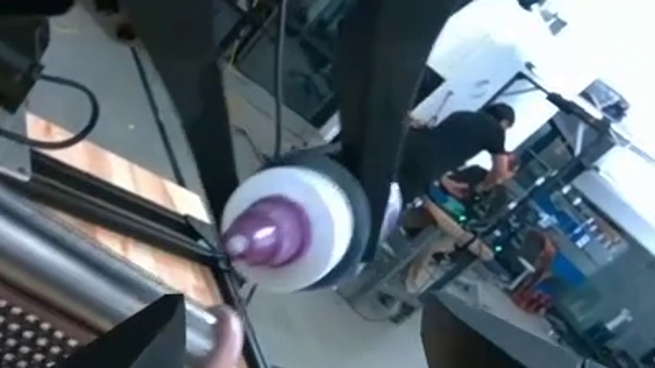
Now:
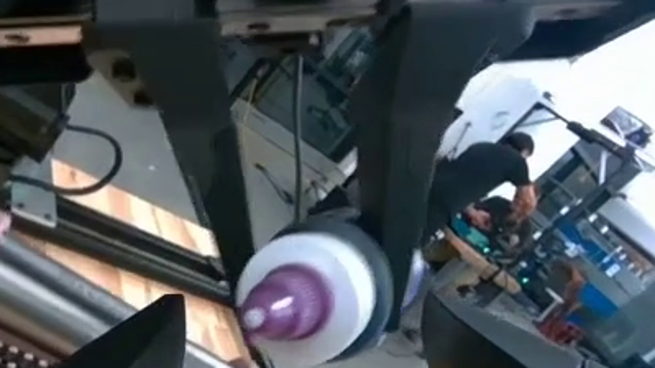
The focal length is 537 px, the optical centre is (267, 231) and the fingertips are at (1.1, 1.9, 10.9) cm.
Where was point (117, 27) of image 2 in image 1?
out of view
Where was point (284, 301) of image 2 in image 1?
[266, 230]
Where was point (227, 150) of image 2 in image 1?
[213, 87]
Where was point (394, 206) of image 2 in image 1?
[374, 138]
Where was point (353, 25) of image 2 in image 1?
out of view
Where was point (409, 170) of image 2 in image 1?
[389, 102]
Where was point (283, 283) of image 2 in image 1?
[265, 213]
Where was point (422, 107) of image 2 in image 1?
[403, 44]
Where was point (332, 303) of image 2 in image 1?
[312, 233]
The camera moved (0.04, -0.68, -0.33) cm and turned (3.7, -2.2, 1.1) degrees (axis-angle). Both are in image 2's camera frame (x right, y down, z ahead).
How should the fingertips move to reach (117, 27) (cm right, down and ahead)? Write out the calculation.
In image 1: out of view, so can't triangulate
Depth by eye: about 11.1 cm
Right of the camera = (x - centre x) * depth / focal length = (117 - 267) * 11.1 / 537 = -3.1 cm
Down from the camera = (y - centre y) * depth / focal length = (27 - 231) * 11.1 / 537 = -4.2 cm
From the fingertips = (right, down, depth) - fingertips = (-3.1, -4.2, 11.1) - (1.1, 1.9, 10.9) = (-4.2, -6.1, 0.2) cm
Would closing now pinch that exact spot? no
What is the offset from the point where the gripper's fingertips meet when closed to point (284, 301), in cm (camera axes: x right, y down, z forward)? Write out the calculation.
In image 1: (266, 230)
Lens distortion: small
Without the rotation = (266, 230) rotated by (-3.7, 2.2, -1.1) degrees = (287, 265)
Disparity in y = 265 - 301 = -36 px
Pixels from centre = 265 - 231 = 34 px
Depth = (focal length * move down - pixels from centre * move ahead) / disparity = (537 * (-0.68) - 34 * (-0.33)) / (-36) = (-365.16 - (-11.22)) / (-36) = -353.94 / (-36) = 9.8 cm
Right of the camera = (x - centre x) * depth / focal length = (284 - 267) * 9.8 / 537 = 0.3 cm
Down from the camera = (y - centre y) * depth / focal length = (301 - 231) * 9.8 / 537 = 1.3 cm
From the fingertips = (right, down, depth) - fingertips = (0.3, 1.3, 9.8) - (1.1, 1.9, 10.9) = (-0.8, -0.6, -1.1) cm
Would closing now pinch that exact spot? yes
